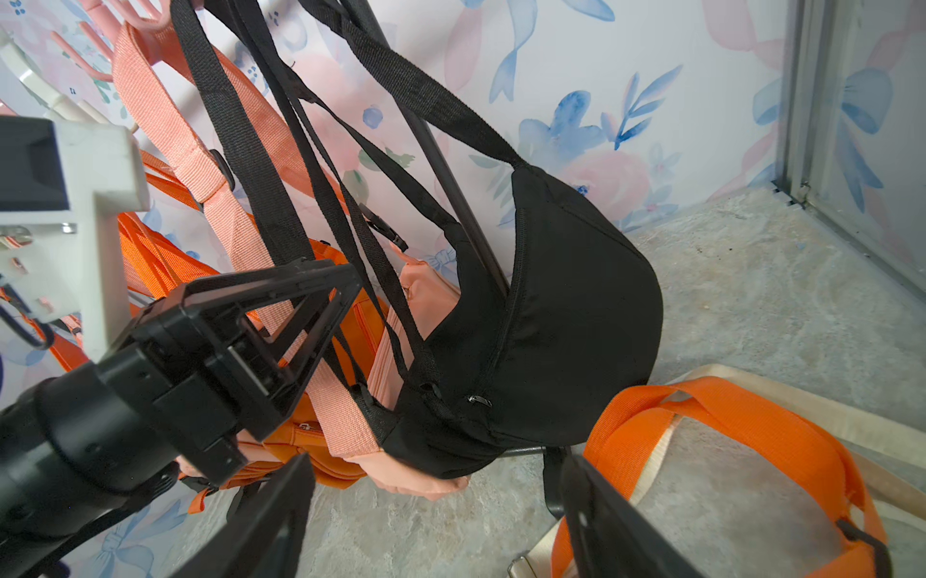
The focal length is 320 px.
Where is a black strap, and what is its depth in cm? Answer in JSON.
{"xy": [416, 91], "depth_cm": 22.2}
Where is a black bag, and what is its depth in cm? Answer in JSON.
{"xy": [516, 374], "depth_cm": 37.9}
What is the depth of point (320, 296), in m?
0.21
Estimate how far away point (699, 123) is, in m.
0.43
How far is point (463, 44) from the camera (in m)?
0.40
